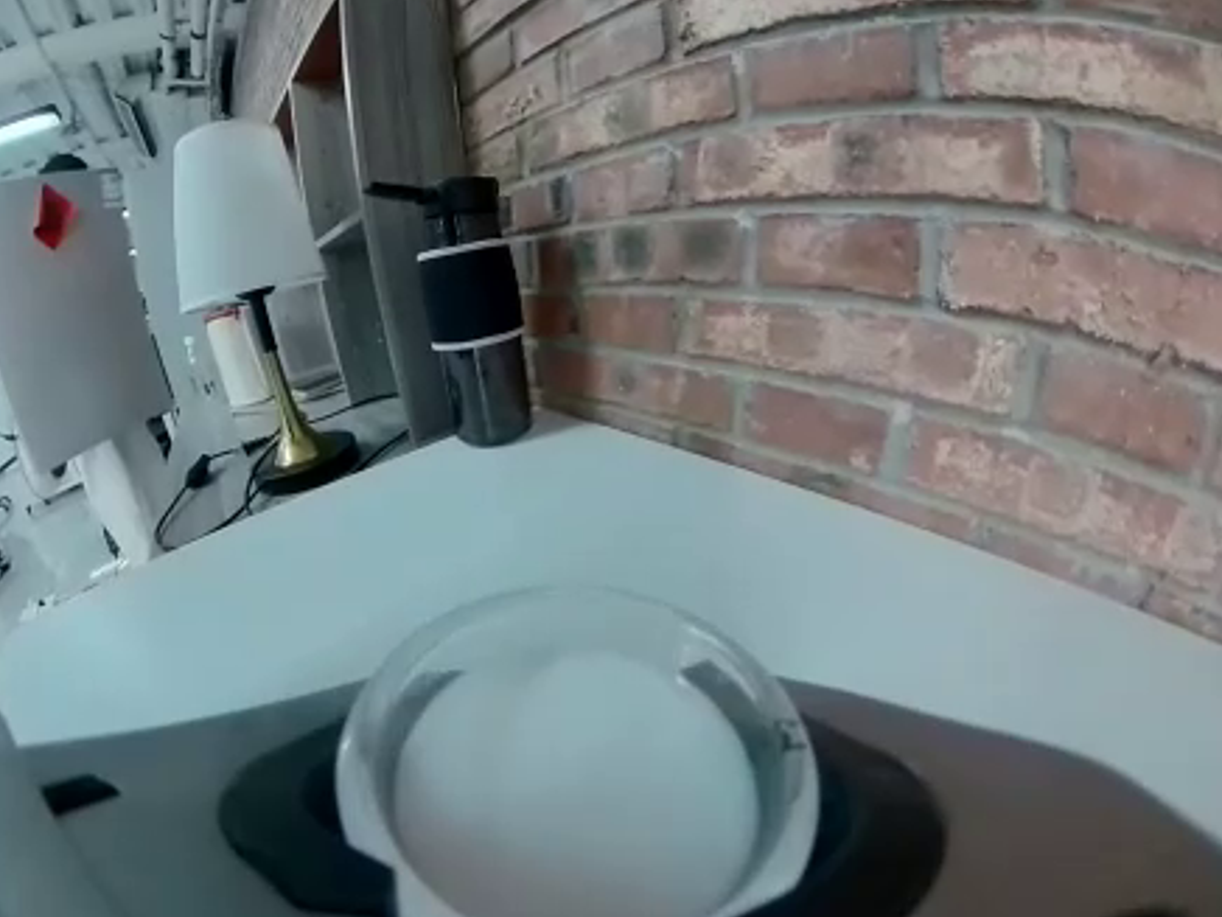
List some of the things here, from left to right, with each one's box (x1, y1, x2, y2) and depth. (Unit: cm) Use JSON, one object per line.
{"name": "table lamp", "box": [174, 121, 359, 494], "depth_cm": 29.8}
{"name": "black bottle", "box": [367, 177, 533, 446], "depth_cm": 34.8}

